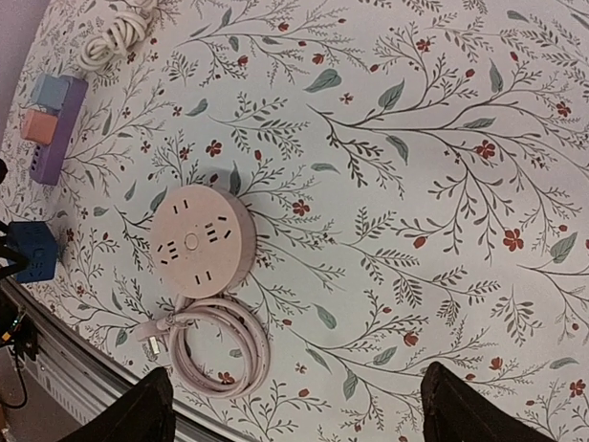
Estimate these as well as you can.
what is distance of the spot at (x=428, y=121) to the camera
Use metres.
0.244
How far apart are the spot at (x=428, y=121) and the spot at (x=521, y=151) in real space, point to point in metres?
0.084
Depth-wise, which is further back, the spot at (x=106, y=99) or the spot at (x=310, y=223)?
spot at (x=106, y=99)
